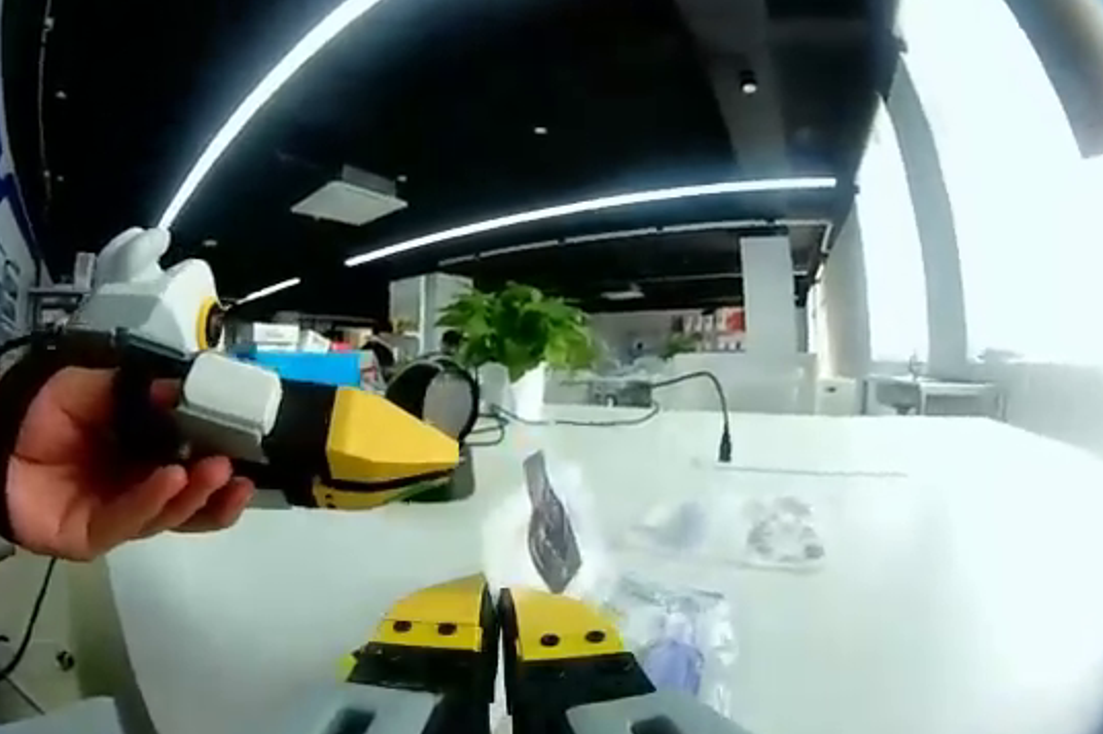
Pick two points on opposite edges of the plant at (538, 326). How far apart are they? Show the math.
Physical span ≈ 28.1 cm
Endpoints: (461, 340), (584, 318)
Span in pixels = √((584 − 461)² + (340 − 318)²) = 125 px
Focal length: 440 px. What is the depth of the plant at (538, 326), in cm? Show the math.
Distance = focal length × physical span / span in pixels = 440 × 28.1 / 125 = 98.9 cm
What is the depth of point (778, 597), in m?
0.189
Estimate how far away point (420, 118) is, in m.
2.824
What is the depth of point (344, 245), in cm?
494.3
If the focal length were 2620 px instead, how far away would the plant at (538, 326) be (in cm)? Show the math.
Distance = focal length × physical span / span in pixels = 2620 × 28.1 / 125 = 589.0 cm
